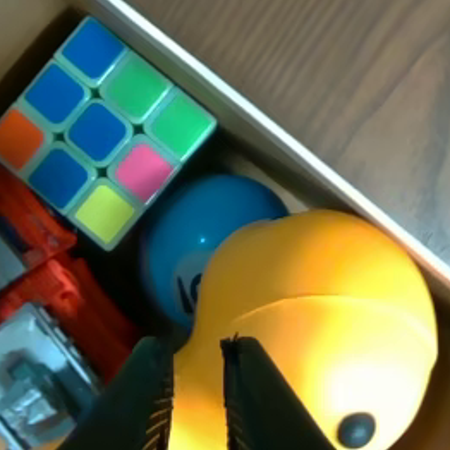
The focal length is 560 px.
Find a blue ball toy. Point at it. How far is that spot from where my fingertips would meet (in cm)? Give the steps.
Where the fingertips would meet: at (186, 366), depth ≈ 9.5 cm
Blue ball toy: at (224, 201), depth ≈ 18.3 cm
Forward = object depth - fingertip depth = 18.3 - 9.5 = 8.8 cm
Right of the fingertips ≈ 1.1 cm
Down from the fingertips ≈ -2.3 cm
Total distance = √(forward² + right² + down²) = √(8.8² + 1.1² + (-2.3)²) = 9.2 cm
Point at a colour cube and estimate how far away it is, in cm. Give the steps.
Position in the image: (102, 131)
Edge pixels: (35, 79), (164, 188)
Apparent span = √((164 - 35)² + (188 - 79)²) = 169 px
Actual span ≈ 5.5 cm
Depth = focal length · actual span / apparent span = 560 · 5.5 / 169 = 18.2 cm
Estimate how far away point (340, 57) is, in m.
0.242
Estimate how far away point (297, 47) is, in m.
0.242
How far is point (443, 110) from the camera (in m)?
0.242
